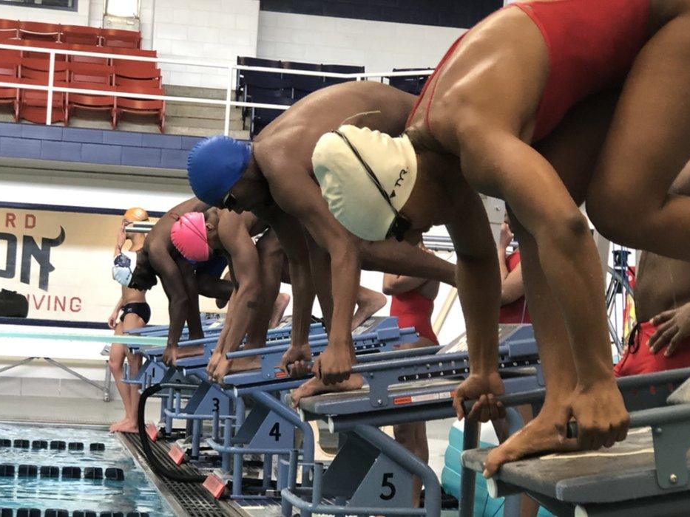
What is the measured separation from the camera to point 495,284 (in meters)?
2.25

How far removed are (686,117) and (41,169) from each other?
33.3 feet

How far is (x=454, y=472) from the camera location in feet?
15.9

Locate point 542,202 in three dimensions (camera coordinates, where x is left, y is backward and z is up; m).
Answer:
(-0.33, -1.67, 0.09)

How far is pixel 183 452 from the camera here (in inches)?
261

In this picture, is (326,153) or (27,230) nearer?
(326,153)

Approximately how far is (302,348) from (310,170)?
817mm

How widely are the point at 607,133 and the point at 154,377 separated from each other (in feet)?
20.7

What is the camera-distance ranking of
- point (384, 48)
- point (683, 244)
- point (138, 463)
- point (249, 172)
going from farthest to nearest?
1. point (384, 48)
2. point (138, 463)
3. point (249, 172)
4. point (683, 244)

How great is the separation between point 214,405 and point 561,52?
481 cm

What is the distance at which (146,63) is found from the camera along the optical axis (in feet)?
42.2

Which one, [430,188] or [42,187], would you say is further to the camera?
[42,187]

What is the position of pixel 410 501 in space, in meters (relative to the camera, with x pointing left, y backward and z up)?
(-0.20, -3.10, -0.75)

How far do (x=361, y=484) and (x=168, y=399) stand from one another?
6.17m

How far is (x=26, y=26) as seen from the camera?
43.6ft

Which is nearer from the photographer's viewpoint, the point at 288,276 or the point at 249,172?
the point at 249,172

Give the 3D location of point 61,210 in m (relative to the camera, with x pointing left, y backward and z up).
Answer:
(3.14, -11.11, 0.54)

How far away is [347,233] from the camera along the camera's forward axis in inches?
133

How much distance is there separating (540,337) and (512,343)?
1.30m

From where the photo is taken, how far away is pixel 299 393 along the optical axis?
11.1 feet

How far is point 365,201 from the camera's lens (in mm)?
1925

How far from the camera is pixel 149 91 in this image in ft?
40.9

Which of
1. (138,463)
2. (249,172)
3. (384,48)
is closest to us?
(249,172)
